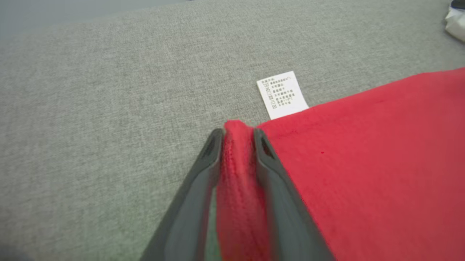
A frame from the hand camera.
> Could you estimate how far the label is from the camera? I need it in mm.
Somewhere near 113 mm.
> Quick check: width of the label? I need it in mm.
roughly 27 mm
